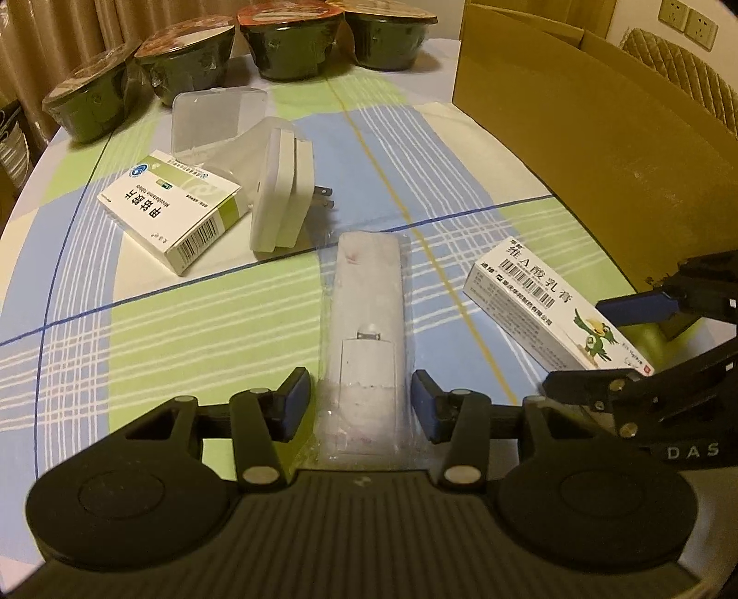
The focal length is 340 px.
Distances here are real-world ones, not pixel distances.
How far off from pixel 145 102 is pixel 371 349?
481 millimetres

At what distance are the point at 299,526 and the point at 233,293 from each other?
170 millimetres

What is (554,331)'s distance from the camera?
15.6 centimetres

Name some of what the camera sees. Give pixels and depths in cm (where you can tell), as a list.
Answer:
- cardboard box wall (599, 138): 19.1 cm
- white remote (366, 317): 16.0 cm
- green-white medicine box (170, 216): 19.9 cm
- clear plastic case (216, 120)
- white plug adapter (281, 197): 17.6 cm
- chair (682, 78)

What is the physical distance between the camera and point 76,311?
0.598ft

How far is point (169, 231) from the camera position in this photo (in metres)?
0.192

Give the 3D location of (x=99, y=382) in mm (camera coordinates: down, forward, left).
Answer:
(52, 158, 161)

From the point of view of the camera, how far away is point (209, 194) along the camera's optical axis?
0.212 metres

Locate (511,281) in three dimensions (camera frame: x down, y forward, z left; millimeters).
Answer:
(-8, 174, -79)

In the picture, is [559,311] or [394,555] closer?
[394,555]

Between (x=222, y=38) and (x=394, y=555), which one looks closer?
(x=394, y=555)

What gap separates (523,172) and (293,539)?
32.5 centimetres

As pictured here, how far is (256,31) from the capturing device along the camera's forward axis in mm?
296

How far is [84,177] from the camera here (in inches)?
10.49

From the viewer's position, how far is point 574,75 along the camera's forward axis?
0.182 metres

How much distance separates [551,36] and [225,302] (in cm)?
30.8

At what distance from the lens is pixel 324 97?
0.344m

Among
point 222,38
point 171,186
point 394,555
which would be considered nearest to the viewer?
point 394,555
